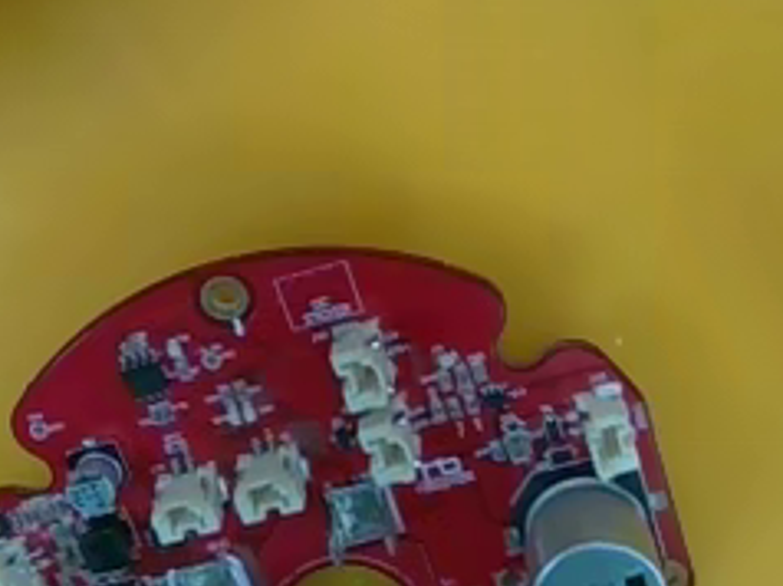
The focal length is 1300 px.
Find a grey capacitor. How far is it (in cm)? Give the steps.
Location: (590, 561)
Opposite edges: (532, 572), (660, 563)
Span in the image = sqrt((660 - 532)**2 + (572 - 563)**2) = 128 px
Real span ~ 1.5 cm
Depth = focal length * real span / span in the image = 1300 * 1.5 / 128 = 15.2 cm
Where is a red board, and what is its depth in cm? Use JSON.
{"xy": [146, 386], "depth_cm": 16.3}
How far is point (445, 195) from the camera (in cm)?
17.1
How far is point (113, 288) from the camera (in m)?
0.18
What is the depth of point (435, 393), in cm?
16.3
